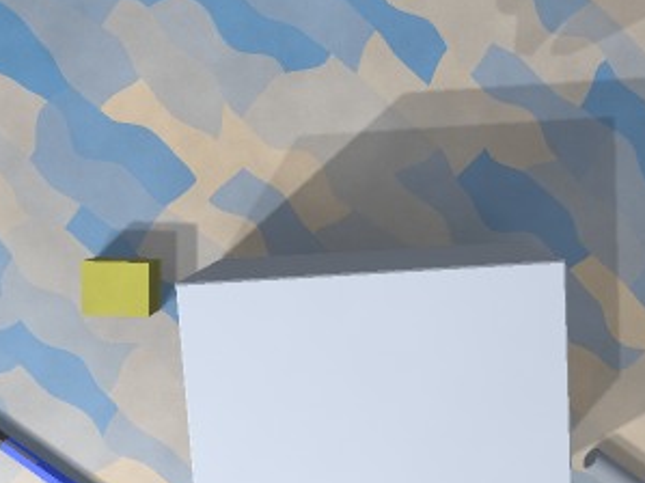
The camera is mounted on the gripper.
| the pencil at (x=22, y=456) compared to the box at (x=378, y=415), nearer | the box |
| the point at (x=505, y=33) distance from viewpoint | 30.7 cm |
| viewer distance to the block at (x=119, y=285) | 30.7 cm |
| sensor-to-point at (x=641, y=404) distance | 31.6 cm |
